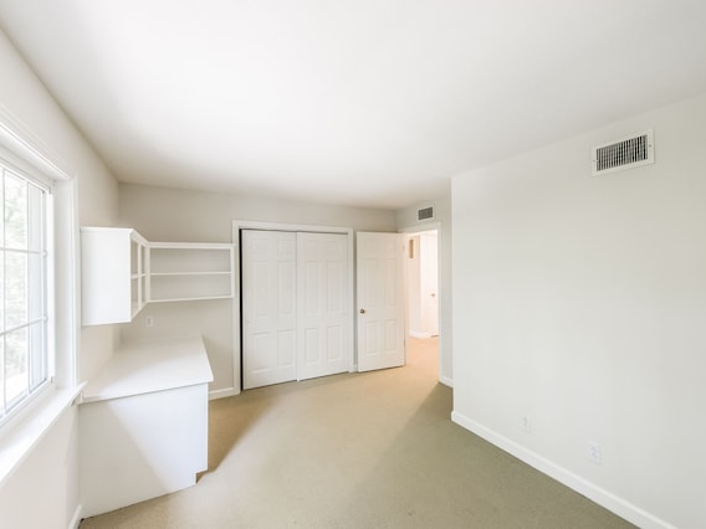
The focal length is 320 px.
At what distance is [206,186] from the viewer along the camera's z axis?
3571 mm

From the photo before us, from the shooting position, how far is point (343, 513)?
202cm

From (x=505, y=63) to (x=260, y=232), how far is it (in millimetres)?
3298

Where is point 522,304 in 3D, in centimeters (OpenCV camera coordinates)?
(135, 32, 256)

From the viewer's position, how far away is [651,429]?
6.06 ft

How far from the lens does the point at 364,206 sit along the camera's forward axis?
187 inches

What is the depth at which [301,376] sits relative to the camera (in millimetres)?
4343

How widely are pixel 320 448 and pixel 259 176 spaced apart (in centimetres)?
255

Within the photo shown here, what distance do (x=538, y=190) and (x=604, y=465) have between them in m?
1.90

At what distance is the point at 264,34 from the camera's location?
123cm

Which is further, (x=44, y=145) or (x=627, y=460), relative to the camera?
(x=627, y=460)

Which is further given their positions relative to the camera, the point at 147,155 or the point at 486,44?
the point at 147,155

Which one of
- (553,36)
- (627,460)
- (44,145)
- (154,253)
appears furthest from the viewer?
(154,253)

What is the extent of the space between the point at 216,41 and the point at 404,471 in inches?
112

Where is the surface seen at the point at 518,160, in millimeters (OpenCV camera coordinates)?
(1329, -829, 2567)

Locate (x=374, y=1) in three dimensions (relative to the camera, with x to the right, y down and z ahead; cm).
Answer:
(7, -87, 107)

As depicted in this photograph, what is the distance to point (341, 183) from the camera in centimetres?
341

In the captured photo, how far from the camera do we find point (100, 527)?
6.38 ft

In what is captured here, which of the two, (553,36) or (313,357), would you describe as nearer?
(553,36)

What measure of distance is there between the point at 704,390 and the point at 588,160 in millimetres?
1455

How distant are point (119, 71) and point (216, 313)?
9.22 ft

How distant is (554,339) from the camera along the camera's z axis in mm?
2336

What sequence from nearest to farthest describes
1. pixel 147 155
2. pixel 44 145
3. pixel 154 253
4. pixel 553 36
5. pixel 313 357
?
pixel 553 36 → pixel 44 145 → pixel 147 155 → pixel 154 253 → pixel 313 357
